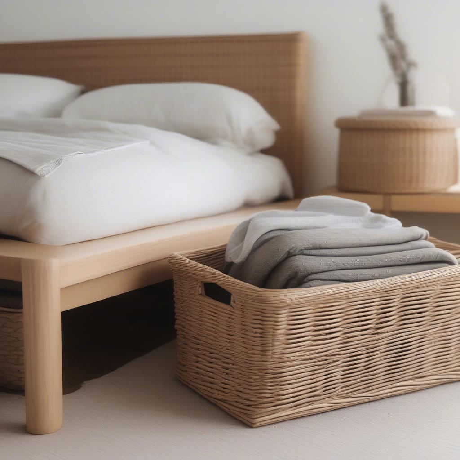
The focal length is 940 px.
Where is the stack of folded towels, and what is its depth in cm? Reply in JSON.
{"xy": [327, 246], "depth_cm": 161.9}
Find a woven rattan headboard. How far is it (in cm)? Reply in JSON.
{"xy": [186, 62], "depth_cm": 262.7}
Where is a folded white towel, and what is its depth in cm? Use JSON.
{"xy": [305, 221], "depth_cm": 169.5}
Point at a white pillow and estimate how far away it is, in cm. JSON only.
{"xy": [183, 112], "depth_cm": 230.3}
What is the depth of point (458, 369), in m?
1.72
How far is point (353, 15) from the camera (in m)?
2.44
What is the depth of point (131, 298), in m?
2.26
